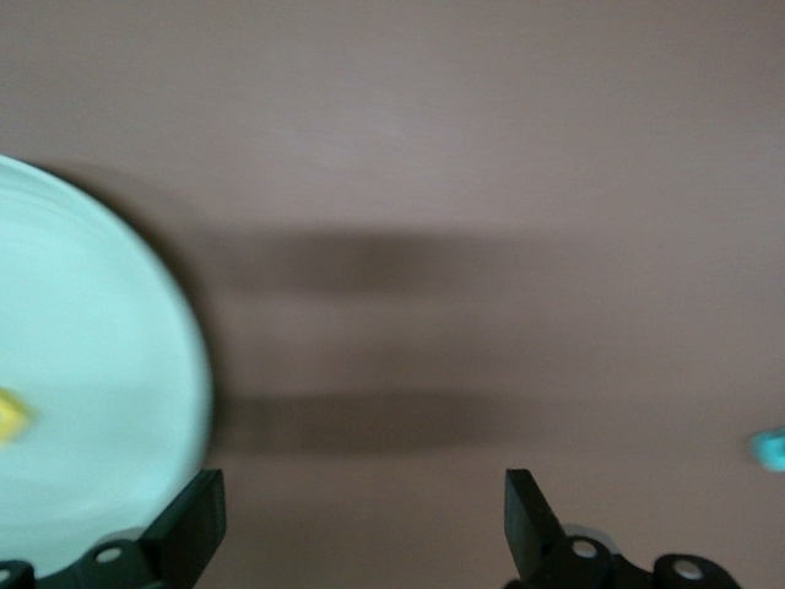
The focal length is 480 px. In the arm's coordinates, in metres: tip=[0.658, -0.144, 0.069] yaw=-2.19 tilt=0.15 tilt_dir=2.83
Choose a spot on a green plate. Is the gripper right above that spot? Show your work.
Green plate: pixel (86, 406)
Where the gripper would land: (368, 388)
Offset right in the image ~ -0.136 m
Offset up in the image ~ -0.001 m
Image right, in the arm's axes = (cos(yaw), sin(yaw)) = (cos(-2.19), sin(-2.19)) = (-0.580, -0.814)
Image up, in the arm's axes = (-sin(yaw), cos(yaw)) = (0.814, -0.580)
Move = offset right * image right + offset up * image up = -0.136 * (-0.580, -0.814) + (-0.001) * (0.814, -0.580) = (0.078, 0.111) m
Target = tip + move = (0.658, -0.144) + (0.078, 0.111) = (0.736, -0.033) m
Distance to move = sqrt(0.078**2 + 0.111**2) = 0.136 m
Lined up (within 0.02 m)? 0.136 >= 0.02, so no
